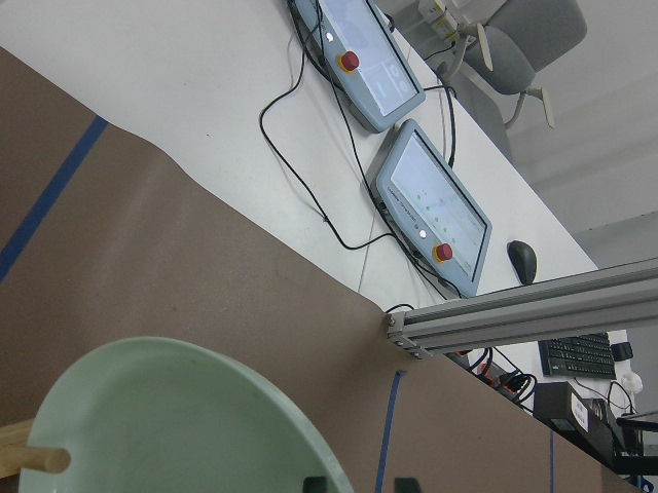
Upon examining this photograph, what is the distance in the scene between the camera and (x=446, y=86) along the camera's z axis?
109.6 centimetres

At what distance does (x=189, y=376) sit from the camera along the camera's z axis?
0.230 metres

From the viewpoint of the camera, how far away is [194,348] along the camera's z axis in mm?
225

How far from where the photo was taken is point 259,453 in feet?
0.705

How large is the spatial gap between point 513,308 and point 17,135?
17.37 inches

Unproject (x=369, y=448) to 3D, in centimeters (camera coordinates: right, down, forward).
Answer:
(4.3, 21.0, 50.2)

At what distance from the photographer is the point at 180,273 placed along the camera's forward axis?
1.327 ft

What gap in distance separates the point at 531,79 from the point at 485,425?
5.964ft

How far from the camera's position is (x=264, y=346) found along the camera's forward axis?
0.445 metres

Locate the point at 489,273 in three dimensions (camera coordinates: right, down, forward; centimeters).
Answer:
(33.9, 5.3, 100.6)

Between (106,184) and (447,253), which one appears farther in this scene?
(447,253)

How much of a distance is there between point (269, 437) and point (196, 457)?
4.6cm

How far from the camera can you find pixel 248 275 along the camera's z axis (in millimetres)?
452

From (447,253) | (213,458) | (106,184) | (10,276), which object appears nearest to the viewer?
(213,458)

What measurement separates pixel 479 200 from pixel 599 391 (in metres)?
0.655

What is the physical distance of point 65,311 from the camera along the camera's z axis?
1.103 ft

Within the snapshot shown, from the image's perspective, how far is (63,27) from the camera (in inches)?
19.72

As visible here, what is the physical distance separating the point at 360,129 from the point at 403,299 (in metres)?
0.300

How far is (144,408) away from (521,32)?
2077 mm

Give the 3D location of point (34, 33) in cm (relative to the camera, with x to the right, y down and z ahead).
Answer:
(-29.7, -21.7, 47.8)

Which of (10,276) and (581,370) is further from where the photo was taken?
(581,370)

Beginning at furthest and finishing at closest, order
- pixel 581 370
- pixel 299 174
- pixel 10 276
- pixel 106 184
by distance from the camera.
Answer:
pixel 581 370 → pixel 299 174 → pixel 106 184 → pixel 10 276
